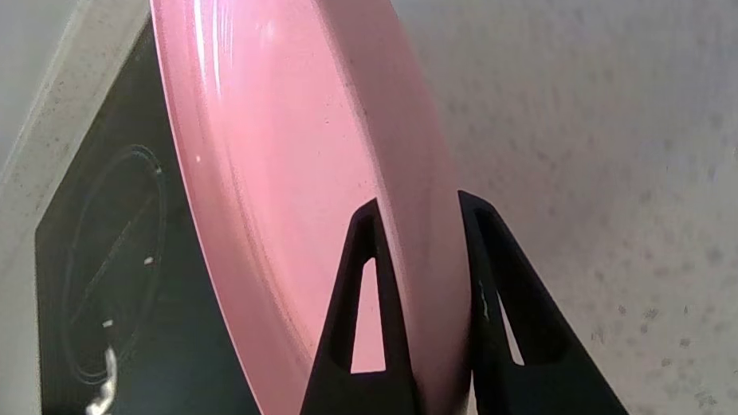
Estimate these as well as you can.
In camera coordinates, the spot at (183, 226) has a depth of 14.6 inches.
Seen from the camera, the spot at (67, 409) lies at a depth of 18.8 inches.
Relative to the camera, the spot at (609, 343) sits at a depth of 6.5 inches.
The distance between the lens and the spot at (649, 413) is 6.0 inches.
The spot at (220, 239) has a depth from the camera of 9.5 inches.
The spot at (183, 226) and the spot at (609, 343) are 11.7 inches apart.
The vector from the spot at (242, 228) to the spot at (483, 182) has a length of 4.3 inches.
